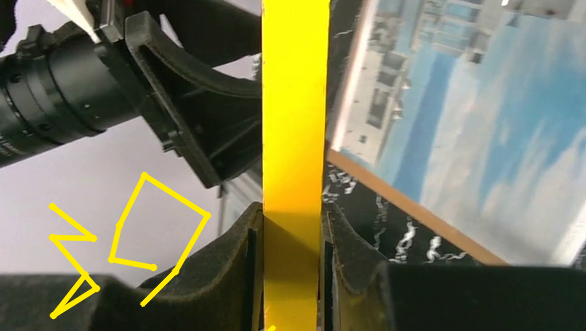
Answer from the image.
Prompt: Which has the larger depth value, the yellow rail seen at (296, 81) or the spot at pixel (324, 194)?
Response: the spot at pixel (324, 194)

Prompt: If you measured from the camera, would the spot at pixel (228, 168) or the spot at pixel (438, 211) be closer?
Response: the spot at pixel (228, 168)

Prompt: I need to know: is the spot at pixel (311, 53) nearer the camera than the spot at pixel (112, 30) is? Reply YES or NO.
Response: YES

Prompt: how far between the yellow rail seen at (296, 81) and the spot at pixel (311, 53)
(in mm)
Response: ~9 millimetres

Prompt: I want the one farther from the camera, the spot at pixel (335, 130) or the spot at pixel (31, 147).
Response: the spot at pixel (335, 130)

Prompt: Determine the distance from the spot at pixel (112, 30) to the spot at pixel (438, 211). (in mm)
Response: ~344 millimetres

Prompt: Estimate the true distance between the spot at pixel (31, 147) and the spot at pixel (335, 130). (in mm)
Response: ~356 millimetres

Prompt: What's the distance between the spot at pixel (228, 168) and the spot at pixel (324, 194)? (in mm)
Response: ~342 millimetres

